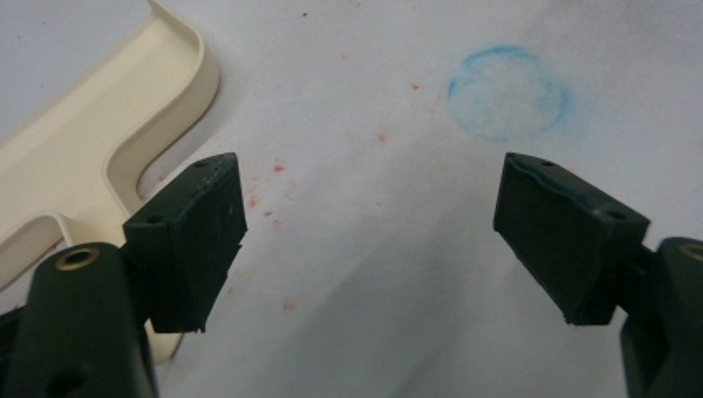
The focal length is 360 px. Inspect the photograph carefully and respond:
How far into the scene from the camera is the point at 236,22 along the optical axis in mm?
208

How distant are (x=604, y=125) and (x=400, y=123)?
0.246 ft

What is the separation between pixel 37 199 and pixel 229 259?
153mm

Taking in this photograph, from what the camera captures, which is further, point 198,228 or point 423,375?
point 423,375

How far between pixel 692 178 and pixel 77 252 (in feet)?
0.56

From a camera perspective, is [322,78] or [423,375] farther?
[322,78]

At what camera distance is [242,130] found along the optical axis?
0.557 feet

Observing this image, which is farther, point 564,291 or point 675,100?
point 675,100

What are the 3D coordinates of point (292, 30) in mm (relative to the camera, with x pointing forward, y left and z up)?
(193, 32, 91)

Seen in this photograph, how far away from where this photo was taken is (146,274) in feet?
0.24

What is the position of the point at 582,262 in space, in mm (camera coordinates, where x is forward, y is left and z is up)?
(75, -48, -13)

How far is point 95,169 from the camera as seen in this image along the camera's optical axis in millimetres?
181

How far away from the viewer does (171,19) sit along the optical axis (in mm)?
197

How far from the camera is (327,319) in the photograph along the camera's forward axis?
123mm

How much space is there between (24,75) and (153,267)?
259 millimetres

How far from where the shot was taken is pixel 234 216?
4.01 inches

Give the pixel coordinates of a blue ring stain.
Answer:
(508, 92)

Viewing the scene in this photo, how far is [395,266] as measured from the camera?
0.413 ft
